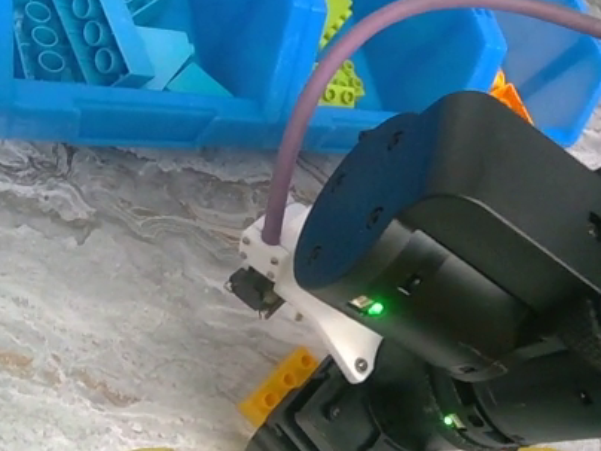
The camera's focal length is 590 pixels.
### At what distance from the camera does the blue bin seen at [122, 121] appear (inches)?
12.2 in

### At what distance from the camera does the spot at [5, 197] appear (inches)?
12.3 in

### At what distance from the camera does the spot at [314, 381] appear (inches)?
9.7 in

### At what distance from the camera does the spot at [487, 277] appear (inches)?
5.7 in

### At what distance from the camera does the spot at [494, 444] appear (inches)?
8.0 in

### At what distance from the camera does the spot at [403, 210] appear (inches)?
5.3 in

### Relative to the camera, is the spot at [512, 265] farther off than the spot at [336, 369]? Answer yes or no.
no

